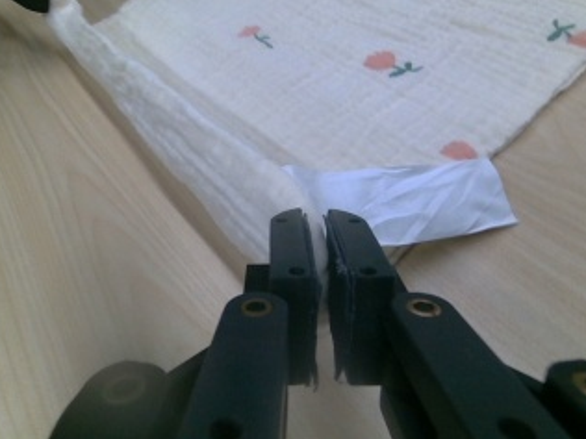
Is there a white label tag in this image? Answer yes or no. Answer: Yes
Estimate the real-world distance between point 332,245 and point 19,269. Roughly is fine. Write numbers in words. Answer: Sixteen centimetres
